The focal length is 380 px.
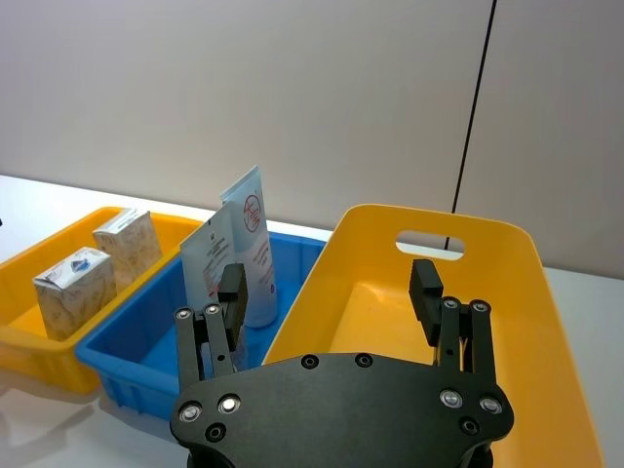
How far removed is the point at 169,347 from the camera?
0.408 metres

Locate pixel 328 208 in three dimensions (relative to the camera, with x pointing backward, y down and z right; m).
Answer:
(-0.613, -0.038, 0.023)

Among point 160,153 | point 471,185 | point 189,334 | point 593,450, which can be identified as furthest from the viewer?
point 160,153

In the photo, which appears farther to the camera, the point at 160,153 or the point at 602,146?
the point at 160,153

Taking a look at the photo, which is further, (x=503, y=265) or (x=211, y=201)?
(x=211, y=201)

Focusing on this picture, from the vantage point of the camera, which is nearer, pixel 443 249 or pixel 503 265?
pixel 503 265

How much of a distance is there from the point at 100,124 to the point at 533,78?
673 mm

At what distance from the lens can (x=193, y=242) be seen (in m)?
0.293

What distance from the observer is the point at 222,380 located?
0.389 ft

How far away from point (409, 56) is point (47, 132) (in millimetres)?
681

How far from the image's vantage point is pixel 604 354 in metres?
0.404

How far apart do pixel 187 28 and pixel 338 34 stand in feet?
0.729

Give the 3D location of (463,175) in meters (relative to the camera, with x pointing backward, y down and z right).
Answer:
(-0.509, -0.076, 0.199)

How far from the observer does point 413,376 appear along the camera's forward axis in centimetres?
11.6

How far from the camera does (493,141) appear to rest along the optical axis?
472mm

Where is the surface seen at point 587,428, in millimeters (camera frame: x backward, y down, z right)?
(-208, 108, 150)

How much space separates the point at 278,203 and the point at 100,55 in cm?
36.6

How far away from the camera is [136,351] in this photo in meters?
0.379

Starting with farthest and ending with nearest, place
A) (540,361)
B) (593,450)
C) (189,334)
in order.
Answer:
(540,361) > (593,450) > (189,334)

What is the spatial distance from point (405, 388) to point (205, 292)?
22.8 centimetres

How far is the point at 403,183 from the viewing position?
0.546 m

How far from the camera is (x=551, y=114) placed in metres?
0.434

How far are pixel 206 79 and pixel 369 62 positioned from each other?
0.810 ft
